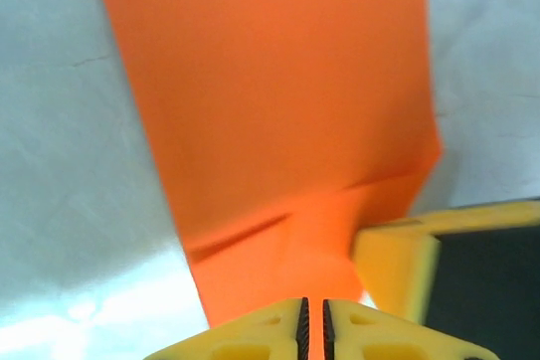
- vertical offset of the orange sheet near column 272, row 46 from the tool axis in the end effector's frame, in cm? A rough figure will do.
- up 6cm
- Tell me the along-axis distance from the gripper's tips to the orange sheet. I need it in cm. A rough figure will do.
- around 5cm
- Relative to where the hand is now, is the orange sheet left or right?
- left
